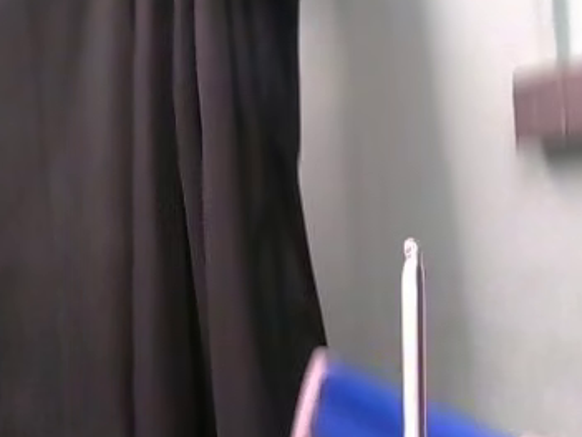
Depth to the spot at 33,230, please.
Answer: around 124.8 centimeters
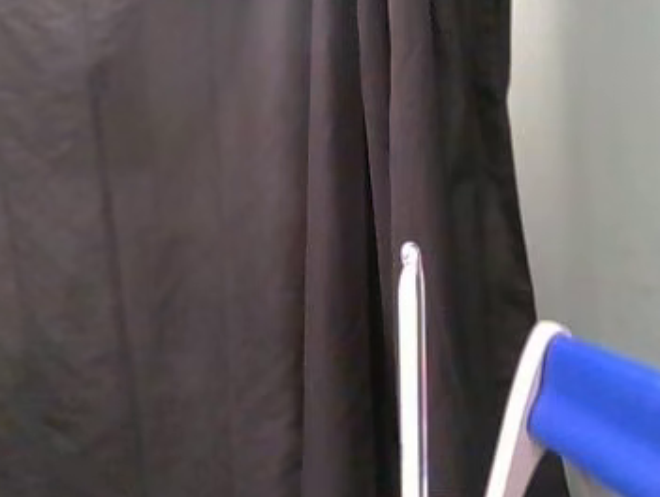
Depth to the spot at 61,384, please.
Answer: around 126.6 centimeters
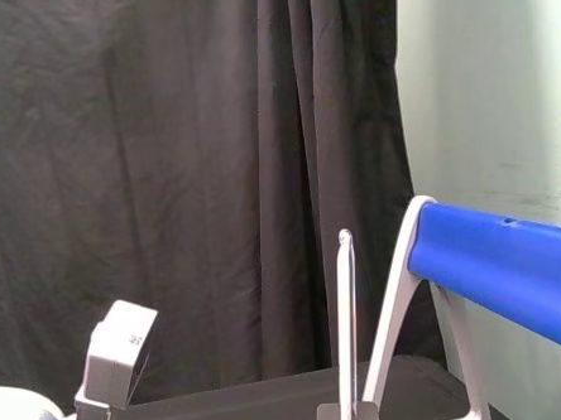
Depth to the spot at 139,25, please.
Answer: around 117.4 centimeters
